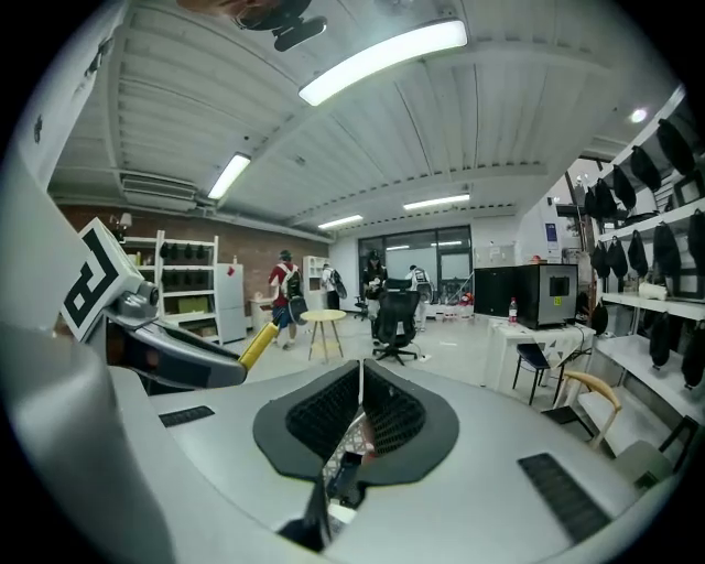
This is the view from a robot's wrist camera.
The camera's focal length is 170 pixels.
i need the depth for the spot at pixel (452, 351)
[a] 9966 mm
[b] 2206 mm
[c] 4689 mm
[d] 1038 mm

[b]

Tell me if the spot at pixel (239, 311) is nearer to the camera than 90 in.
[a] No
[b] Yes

[a]

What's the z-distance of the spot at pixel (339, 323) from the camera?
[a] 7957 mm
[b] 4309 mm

[b]

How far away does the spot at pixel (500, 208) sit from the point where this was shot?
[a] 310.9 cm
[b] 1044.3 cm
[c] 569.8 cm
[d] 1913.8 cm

[a]

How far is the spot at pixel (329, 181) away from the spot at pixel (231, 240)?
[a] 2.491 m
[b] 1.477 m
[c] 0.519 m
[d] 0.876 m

[a]

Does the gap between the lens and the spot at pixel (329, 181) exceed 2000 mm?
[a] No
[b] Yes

[b]

